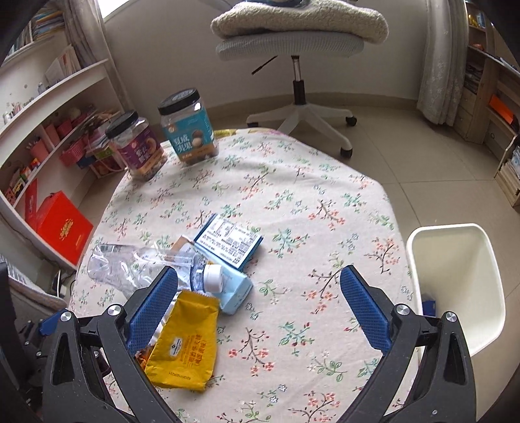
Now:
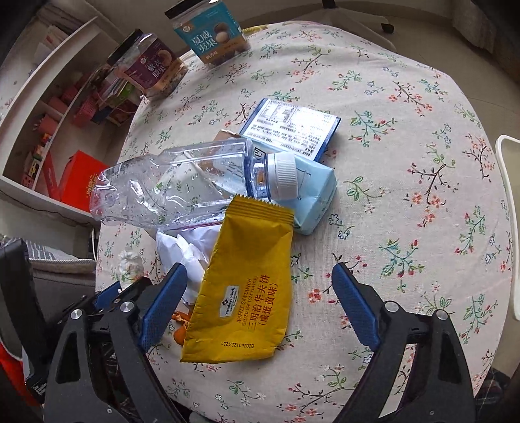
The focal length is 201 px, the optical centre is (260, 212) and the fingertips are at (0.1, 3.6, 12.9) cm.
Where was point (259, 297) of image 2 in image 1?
[195, 347]
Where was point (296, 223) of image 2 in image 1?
[220, 307]
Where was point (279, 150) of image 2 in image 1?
[215, 260]
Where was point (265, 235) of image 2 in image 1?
[200, 312]
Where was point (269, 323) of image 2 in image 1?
[201, 365]
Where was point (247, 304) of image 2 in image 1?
[187, 350]
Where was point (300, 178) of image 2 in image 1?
[225, 280]
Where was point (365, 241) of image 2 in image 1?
[269, 322]
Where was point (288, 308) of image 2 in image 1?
[214, 358]
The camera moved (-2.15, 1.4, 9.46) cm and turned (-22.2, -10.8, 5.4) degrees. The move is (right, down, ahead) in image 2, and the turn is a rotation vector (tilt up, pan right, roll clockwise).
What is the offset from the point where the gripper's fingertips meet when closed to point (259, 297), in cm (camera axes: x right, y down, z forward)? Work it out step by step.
Match in image 1: (195, 347)
Lens distortion: too large to triangulate
Depth by eye ≈ 12.9 cm
Right of the camera ≈ 0.0 cm
Down from the camera ≈ 5.8 cm
Offset = (right, down, depth) - fingertips = (0.0, 5.8, 12.9) - (0.1, 3.6, 12.9) = (-0.1, 2.2, 0.0) cm
Would the fingertips close on that exact spot? no
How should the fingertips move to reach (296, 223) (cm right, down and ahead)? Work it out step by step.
Match in image 1: (220, 307)
Lens distortion: too large to triangulate
Depth by eye ≈ 13.6 cm
Right of the camera = (x - centre x) · depth / focal length = (296 - 260) · 13.6 / 201 = 2.4 cm
Down from the camera = (y - centre y) · depth / focal length = (223 - 212) · 13.6 / 201 = 0.7 cm
Offset = (right, down, depth) - fingertips = (2.4, 0.7, 13.6) - (0.1, 3.6, 12.9) = (2.3, -2.9, 0.7) cm
Would the fingertips close on that exact spot? no
